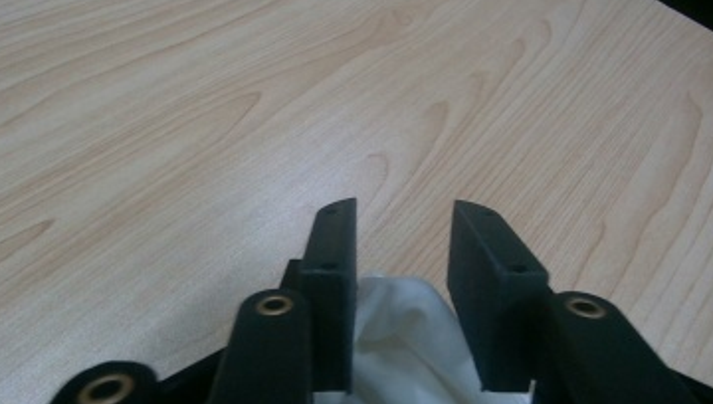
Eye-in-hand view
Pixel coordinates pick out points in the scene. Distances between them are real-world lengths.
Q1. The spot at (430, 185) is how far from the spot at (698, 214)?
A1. 0.135 meters

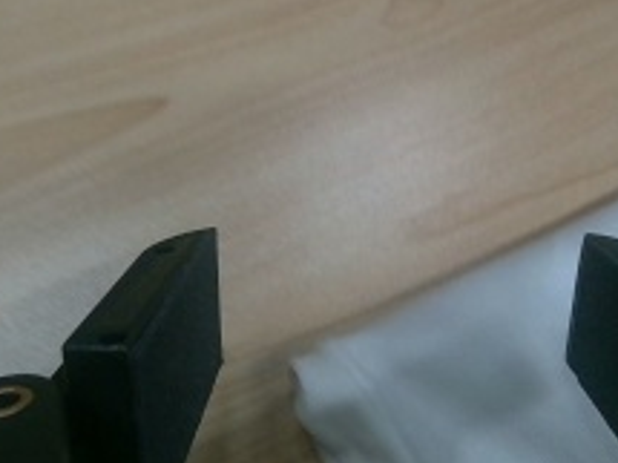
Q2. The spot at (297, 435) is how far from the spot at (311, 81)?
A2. 0.084 meters

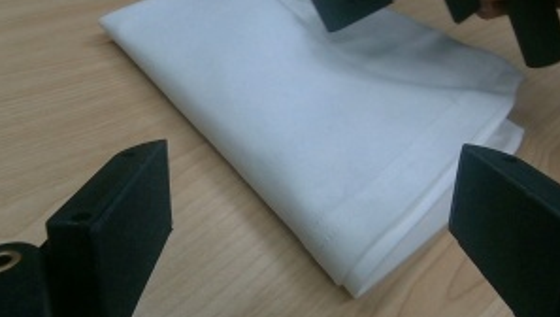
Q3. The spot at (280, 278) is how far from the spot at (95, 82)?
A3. 0.143 meters

